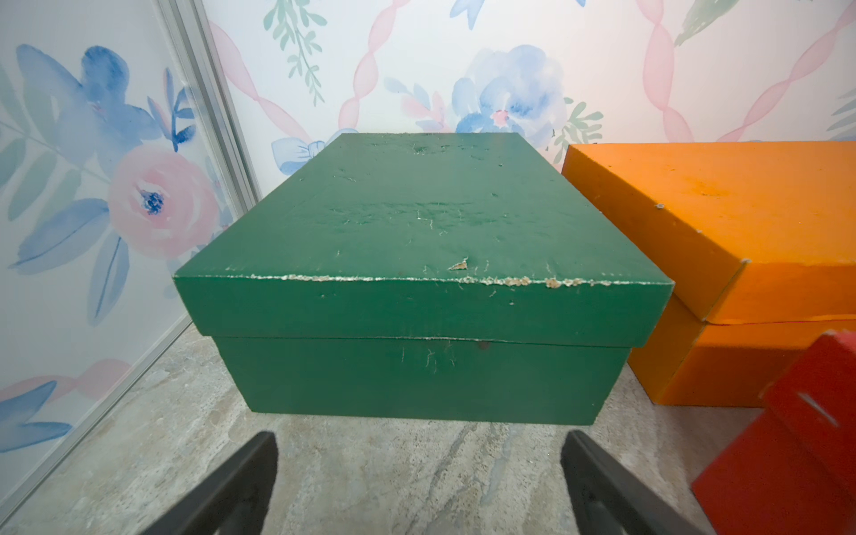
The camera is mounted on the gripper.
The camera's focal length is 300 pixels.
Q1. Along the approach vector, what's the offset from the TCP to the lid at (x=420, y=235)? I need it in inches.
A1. 4.2 in

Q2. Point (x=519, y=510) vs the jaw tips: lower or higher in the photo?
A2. lower

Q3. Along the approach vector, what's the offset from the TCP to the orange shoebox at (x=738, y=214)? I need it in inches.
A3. 4.8 in

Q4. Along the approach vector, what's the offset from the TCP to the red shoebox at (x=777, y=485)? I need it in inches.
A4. 0.6 in

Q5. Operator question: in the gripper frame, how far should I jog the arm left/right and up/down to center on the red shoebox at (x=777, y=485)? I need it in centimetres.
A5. right 15.6 cm, then down 4.9 cm

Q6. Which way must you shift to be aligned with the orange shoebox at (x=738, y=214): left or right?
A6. right

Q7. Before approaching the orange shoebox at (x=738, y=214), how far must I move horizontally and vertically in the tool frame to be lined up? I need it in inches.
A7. right 7.9 in, then up 1.3 in

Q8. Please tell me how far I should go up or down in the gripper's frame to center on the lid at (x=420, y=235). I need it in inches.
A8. up 1.0 in

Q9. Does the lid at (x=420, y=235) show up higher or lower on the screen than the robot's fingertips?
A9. higher

